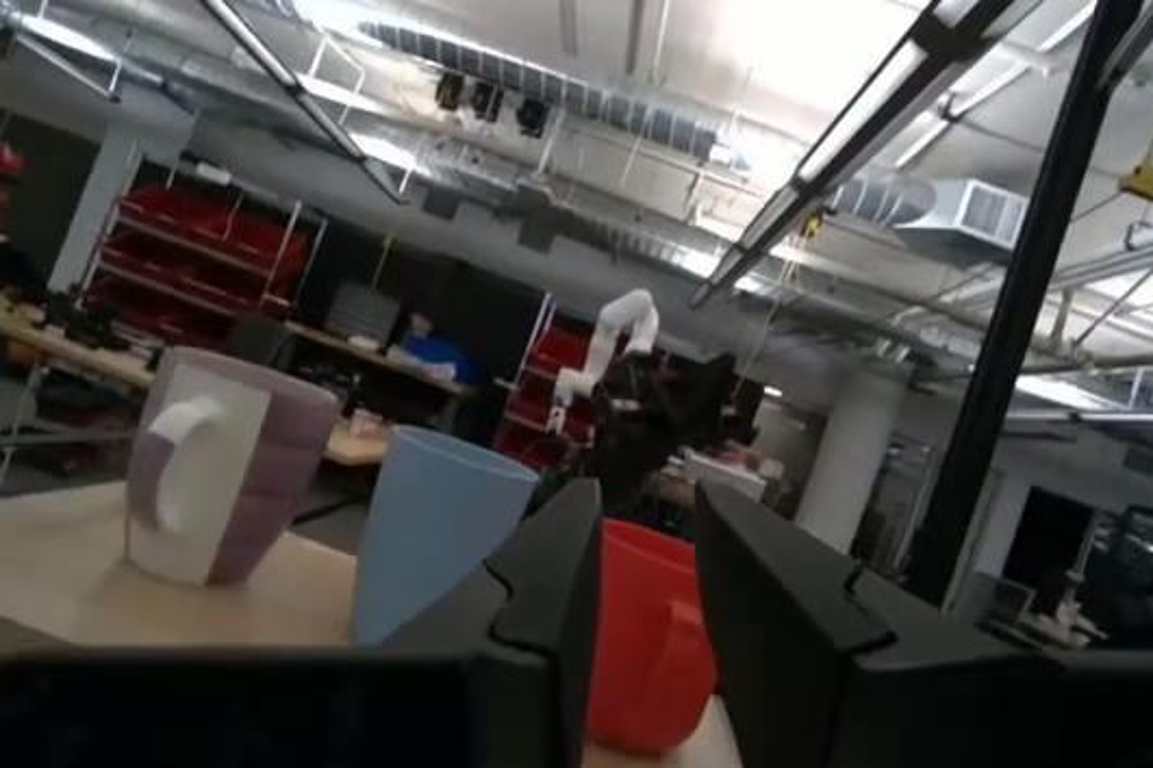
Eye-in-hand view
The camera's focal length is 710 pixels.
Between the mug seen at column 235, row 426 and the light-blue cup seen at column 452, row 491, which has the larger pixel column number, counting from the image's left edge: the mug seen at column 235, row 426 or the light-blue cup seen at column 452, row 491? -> The light-blue cup
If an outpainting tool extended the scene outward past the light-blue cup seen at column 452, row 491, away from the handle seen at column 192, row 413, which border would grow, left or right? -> Right
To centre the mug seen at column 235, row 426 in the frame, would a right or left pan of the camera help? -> Left
